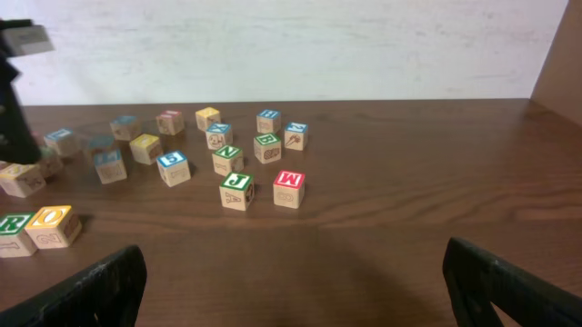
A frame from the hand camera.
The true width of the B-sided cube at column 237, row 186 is 4 cm.
